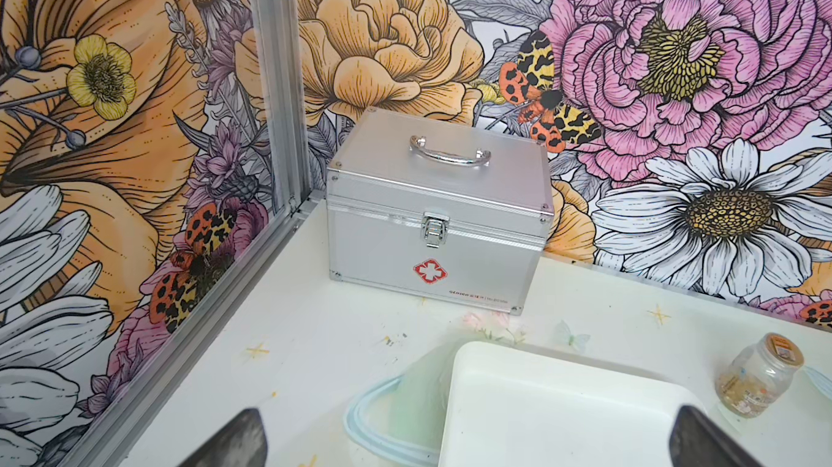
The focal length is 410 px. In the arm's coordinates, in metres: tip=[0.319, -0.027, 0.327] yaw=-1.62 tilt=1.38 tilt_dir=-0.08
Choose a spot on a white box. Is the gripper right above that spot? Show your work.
White box: at (559, 456)
Where the gripper would land: below the picture
Offset right in the picture ≈ 0.137 m
Offset up in the picture ≈ 0.133 m
Picture right, in the arm's axes = (cos(yaw), sin(yaw)) = (cos(-1.62), sin(-1.62)) = (-0.049, -0.999)
Picture up, in the arm's axes = (-sin(yaw), cos(yaw)) = (0.999, -0.049)
Move = offset right × picture right + offset up × picture up = 0.137 × (-0.049, -0.999) + 0.133 × (0.999, -0.049) = (0.126, -0.143) m
Goal = tip + move = (0.319, -0.027) + (0.126, -0.143) = (0.445, -0.170) m
Length of the move = √(0.126² + (-0.143)²) = 0.191 m
Lined up (within 0.02 m)? 0.191 ≥ 0.02, so no
